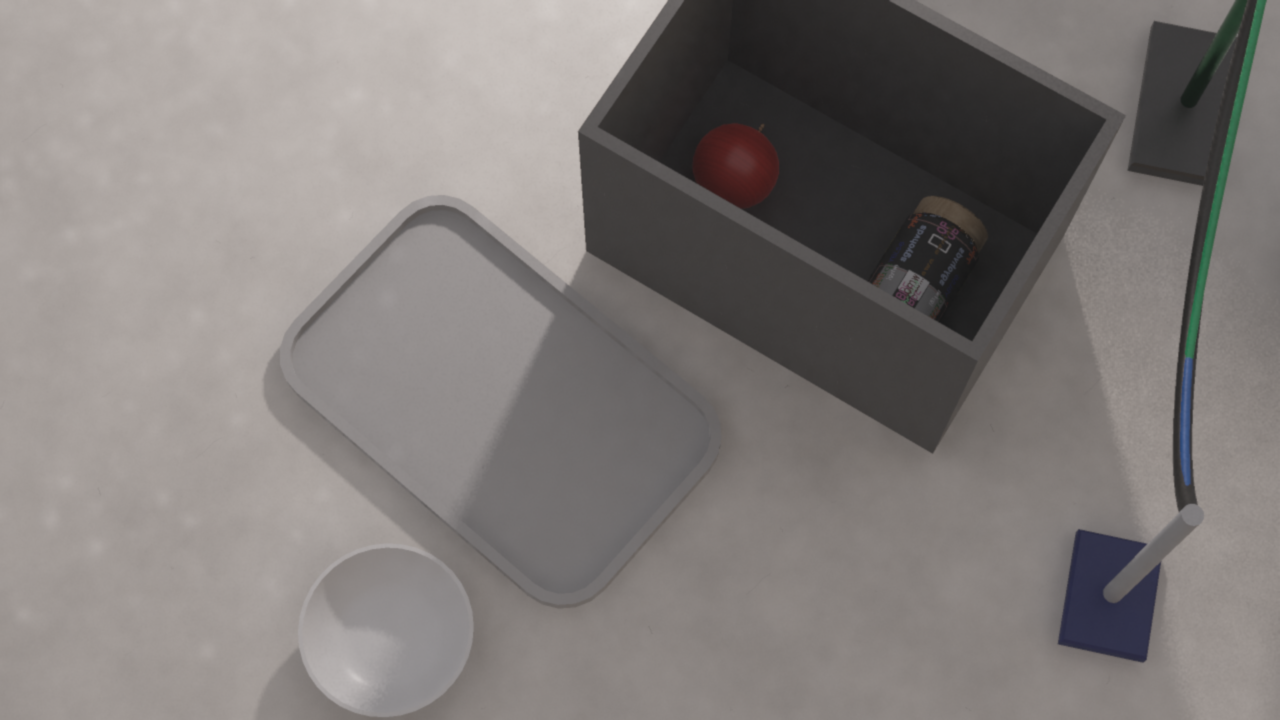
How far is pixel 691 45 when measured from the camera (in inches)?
60.00

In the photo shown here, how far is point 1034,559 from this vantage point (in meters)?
1.541

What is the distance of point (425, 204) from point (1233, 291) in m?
0.609

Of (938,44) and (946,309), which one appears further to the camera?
(946,309)

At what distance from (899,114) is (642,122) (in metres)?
0.198

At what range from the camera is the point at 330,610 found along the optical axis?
1.516 m

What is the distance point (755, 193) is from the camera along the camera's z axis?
1578 millimetres

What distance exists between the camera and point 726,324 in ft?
5.172

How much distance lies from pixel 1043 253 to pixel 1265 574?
32.6 centimetres

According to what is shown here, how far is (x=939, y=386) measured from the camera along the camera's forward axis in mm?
1435

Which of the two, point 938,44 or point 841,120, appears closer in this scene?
point 938,44

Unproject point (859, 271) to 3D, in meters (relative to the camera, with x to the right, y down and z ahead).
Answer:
(0.164, -0.066, 1.606)

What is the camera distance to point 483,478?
155.7 cm

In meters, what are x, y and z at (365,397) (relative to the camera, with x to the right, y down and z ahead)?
(-0.202, 0.028, 1.576)

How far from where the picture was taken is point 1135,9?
167.7 centimetres

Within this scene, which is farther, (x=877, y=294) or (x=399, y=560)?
(x=399, y=560)

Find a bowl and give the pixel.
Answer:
[385,630]

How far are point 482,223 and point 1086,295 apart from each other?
1.494 feet
